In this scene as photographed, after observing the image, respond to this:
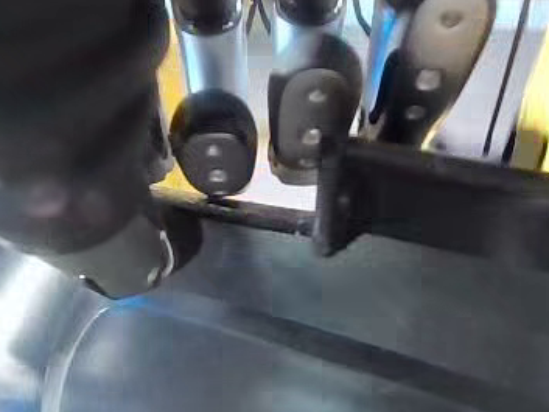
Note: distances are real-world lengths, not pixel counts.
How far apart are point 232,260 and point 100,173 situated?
8.0cm

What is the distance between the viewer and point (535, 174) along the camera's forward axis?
5.80 inches

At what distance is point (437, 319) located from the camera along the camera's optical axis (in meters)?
0.19

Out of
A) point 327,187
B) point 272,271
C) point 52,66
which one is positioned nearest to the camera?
point 52,66

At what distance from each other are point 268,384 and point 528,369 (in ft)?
0.35

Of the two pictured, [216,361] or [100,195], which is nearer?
[100,195]

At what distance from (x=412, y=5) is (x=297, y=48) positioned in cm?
2.8

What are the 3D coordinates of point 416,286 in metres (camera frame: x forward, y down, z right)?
(0.188, 0.032, 0.056)

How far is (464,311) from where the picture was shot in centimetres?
18.0

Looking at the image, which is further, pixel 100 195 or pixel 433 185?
pixel 433 185

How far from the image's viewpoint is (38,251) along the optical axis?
0.09m

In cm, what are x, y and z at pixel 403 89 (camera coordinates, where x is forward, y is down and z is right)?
(9.8, -2.4, 2.6)

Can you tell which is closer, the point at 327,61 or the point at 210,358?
the point at 327,61

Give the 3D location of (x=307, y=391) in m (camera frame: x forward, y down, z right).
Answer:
(0.216, 0.085, 0.015)

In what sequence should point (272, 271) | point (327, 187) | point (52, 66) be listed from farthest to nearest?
point (272, 271)
point (327, 187)
point (52, 66)

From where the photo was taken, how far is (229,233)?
0.480 ft

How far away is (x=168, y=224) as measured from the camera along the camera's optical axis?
0.13 metres

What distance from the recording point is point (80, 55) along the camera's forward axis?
6.0 centimetres

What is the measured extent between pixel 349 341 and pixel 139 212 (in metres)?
0.14

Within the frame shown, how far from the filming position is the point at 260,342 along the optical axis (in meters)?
0.19

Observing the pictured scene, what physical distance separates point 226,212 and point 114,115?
0.07m

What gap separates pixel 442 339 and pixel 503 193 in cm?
8.5

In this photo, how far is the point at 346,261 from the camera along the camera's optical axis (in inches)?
7.29
